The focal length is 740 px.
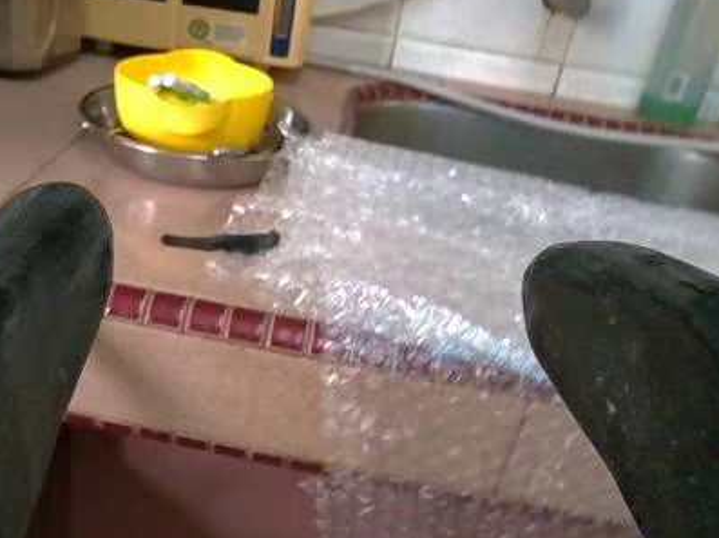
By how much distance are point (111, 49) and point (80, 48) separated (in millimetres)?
30

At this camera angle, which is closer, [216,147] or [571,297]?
[571,297]

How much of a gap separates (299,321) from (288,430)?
0.189ft

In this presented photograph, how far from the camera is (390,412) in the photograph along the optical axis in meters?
0.35

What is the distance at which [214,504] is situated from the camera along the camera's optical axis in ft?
1.55

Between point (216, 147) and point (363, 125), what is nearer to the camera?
point (216, 147)

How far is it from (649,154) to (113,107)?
0.56 m

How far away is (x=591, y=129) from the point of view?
775mm

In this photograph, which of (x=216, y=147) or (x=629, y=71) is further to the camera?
(x=629, y=71)

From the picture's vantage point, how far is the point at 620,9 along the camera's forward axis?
0.81 meters

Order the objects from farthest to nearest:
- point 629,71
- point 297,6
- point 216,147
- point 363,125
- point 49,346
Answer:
point 629,71 > point 363,125 > point 297,6 > point 216,147 > point 49,346

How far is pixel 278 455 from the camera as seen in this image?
37.3cm

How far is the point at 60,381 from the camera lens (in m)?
0.09

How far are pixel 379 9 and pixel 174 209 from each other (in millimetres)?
487

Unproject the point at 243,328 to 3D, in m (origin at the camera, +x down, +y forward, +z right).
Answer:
(0.028, 0.343, -0.055)

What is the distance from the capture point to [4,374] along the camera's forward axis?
67 millimetres

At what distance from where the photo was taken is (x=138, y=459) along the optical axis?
0.46m

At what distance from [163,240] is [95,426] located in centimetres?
10.3

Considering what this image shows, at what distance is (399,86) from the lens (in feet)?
2.56

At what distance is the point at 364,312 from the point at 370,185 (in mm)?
98

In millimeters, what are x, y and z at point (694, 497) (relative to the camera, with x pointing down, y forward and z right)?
(22, 77, 32)

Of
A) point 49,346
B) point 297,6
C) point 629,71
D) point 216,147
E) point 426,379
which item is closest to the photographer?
point 49,346

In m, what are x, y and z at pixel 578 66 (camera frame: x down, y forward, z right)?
(-0.232, 0.841, 0.247)
